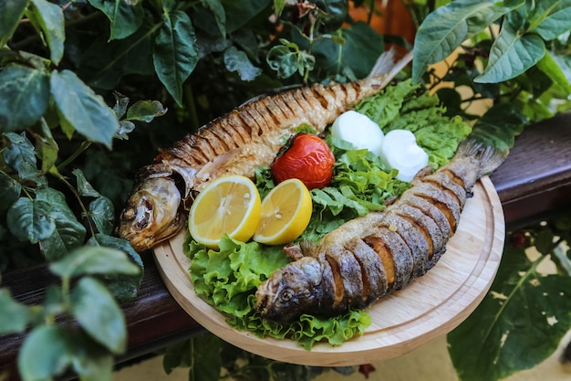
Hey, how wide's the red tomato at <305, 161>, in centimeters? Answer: 5.2 centimetres
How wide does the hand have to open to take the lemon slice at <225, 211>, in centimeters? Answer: 6.4 centimetres
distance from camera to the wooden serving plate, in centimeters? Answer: 65.1 centimetres
